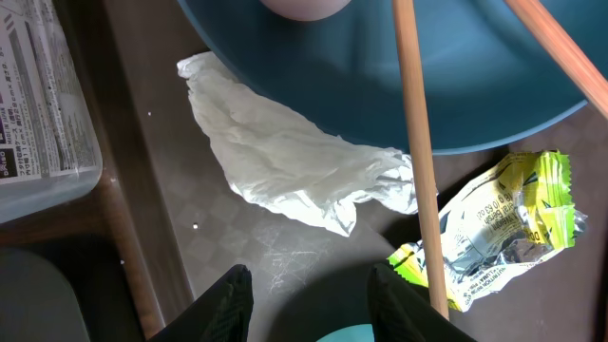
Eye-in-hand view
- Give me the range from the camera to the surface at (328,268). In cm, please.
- 16.7 cm.
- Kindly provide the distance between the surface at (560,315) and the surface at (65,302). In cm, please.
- 24.9 cm.
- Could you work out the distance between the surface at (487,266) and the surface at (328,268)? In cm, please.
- 8.0 cm.
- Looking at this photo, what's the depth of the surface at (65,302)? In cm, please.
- 12.3 cm.
